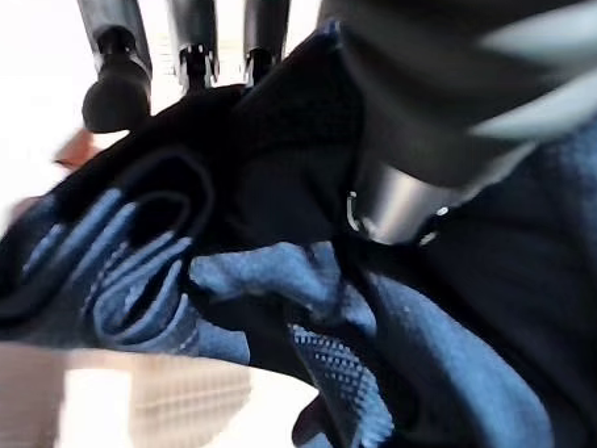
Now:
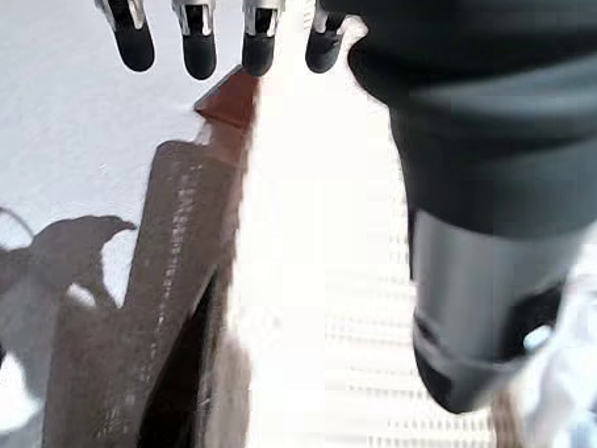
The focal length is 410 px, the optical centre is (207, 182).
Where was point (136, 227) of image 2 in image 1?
out of view
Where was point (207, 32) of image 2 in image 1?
moved
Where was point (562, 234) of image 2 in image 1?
moved
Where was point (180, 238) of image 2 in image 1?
hidden
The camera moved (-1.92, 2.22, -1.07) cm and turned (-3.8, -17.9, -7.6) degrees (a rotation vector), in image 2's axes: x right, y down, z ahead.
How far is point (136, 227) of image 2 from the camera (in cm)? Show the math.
In image 1: out of view, so can't triangulate
Estimated depth ≈ 57.8 cm
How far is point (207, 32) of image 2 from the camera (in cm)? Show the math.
In image 1: it moved, so can't triangulate
Estimated depth ≈ 18.4 cm
